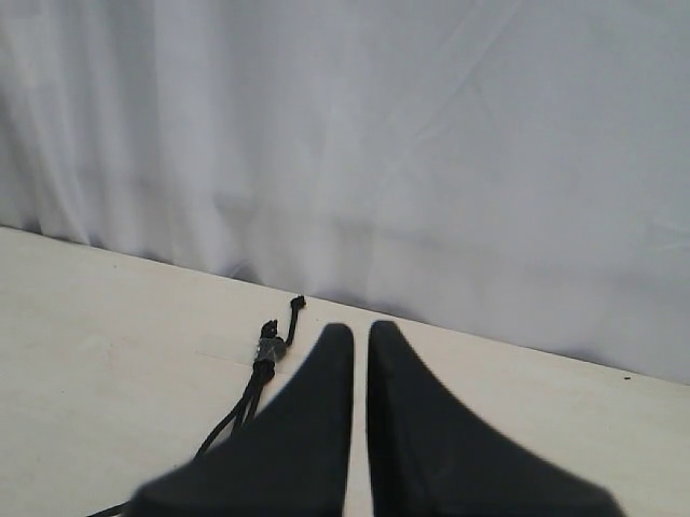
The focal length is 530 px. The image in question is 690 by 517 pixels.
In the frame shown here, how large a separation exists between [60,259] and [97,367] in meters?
0.231

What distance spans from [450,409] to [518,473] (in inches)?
0.76

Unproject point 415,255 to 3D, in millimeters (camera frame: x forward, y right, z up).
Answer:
(621, 84, -22)

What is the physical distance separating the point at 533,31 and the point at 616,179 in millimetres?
162

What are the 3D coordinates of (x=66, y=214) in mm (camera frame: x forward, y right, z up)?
(735, -381, 31)

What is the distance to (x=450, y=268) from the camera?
2.019 ft

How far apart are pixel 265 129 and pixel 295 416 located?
1.780 ft

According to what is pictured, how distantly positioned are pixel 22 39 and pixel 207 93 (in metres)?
0.228

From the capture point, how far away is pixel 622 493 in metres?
0.479

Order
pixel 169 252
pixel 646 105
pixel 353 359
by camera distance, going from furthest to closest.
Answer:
1. pixel 169 252
2. pixel 646 105
3. pixel 353 359

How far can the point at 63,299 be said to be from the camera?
0.656 meters

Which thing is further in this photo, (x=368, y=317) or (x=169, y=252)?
(x=169, y=252)

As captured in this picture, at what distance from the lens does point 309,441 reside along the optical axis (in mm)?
68

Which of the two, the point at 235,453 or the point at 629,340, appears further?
the point at 629,340

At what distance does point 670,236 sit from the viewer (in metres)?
0.524

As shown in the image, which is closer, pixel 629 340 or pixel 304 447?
pixel 304 447

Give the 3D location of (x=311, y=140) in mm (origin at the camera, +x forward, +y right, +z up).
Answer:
(583, -36, 106)

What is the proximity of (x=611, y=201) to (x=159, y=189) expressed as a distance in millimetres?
520

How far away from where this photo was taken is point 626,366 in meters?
0.614

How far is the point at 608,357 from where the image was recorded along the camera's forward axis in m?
0.615

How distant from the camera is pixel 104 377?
55.6cm

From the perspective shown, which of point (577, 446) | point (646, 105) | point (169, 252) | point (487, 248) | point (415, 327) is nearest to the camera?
point (646, 105)

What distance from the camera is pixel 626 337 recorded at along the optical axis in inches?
23.42
